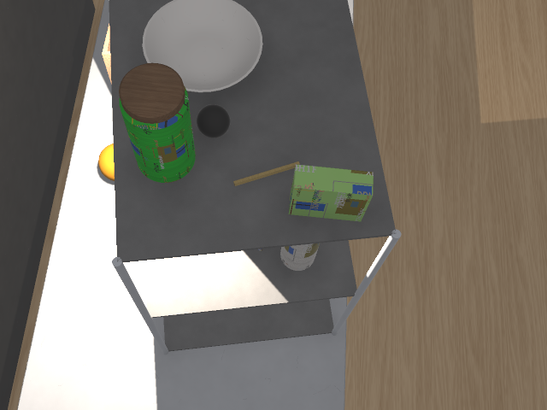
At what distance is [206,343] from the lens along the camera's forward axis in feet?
3.94

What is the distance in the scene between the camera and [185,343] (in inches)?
47.19

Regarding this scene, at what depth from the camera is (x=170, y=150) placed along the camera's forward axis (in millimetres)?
683

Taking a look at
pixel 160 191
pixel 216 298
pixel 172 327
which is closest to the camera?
pixel 160 191

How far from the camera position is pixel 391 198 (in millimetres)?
2333

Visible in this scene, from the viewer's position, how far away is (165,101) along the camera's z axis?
62.7 centimetres

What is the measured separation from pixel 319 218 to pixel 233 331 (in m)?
0.53

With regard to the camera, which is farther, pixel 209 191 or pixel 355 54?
pixel 355 54

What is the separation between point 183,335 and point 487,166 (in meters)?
1.58

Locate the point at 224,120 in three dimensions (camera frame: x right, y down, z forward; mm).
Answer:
(-57, -97, 753)

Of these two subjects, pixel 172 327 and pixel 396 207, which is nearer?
pixel 172 327

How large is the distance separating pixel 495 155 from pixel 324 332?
1.47 metres

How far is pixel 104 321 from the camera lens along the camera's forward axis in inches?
47.74

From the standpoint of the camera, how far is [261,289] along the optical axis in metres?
0.98

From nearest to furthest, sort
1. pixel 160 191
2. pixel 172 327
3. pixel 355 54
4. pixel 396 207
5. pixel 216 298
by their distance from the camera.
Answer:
pixel 160 191
pixel 355 54
pixel 216 298
pixel 172 327
pixel 396 207

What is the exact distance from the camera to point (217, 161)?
76.9 centimetres

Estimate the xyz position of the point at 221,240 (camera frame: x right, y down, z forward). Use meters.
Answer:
(-0.058, 0.040, 0.731)

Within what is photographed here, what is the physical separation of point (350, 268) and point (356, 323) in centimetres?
119.6

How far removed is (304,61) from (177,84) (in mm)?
246

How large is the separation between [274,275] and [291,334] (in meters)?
0.27

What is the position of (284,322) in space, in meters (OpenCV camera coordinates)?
(0.020, 0.220, 1.224)

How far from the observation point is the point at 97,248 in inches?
49.93
